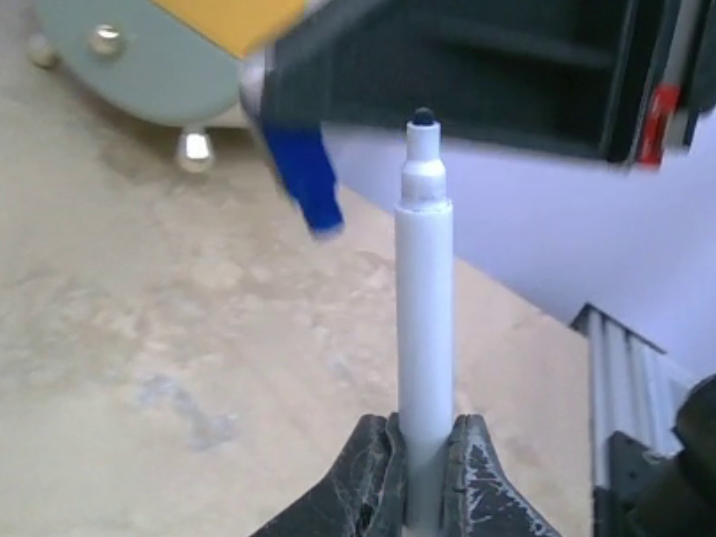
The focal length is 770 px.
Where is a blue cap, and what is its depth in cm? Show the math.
Position in the image: (301, 157)
Edge pixels: (289, 129), (332, 234)
Apparent span = sqrt((332 - 289)^2 + (234 - 129)^2) = 113 px
Physical span: about 2.5 cm
Distance from the camera = focal length * physical span / apparent span = 770 * 2.5 / 113 = 17.0 cm
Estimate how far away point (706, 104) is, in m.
0.181
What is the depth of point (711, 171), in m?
0.710
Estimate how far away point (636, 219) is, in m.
0.741
